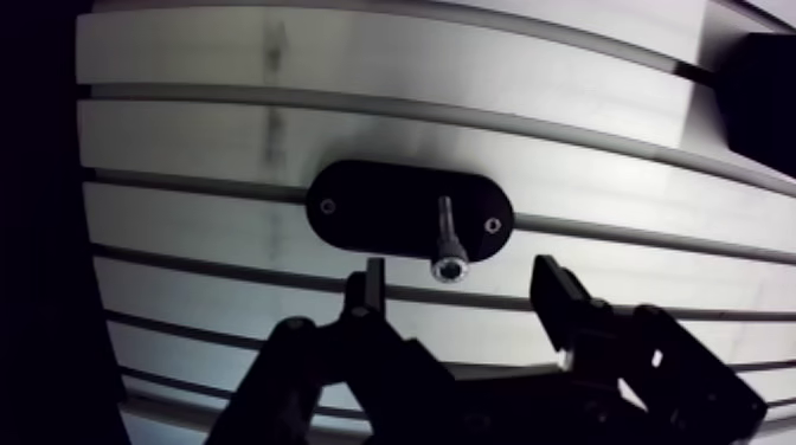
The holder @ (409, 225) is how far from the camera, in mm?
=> 218 millimetres
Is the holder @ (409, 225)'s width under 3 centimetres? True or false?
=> false
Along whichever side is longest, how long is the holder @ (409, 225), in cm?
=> 10.1 centimetres
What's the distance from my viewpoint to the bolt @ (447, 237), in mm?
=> 193 millimetres
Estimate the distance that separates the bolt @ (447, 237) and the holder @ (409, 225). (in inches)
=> 1.2 inches
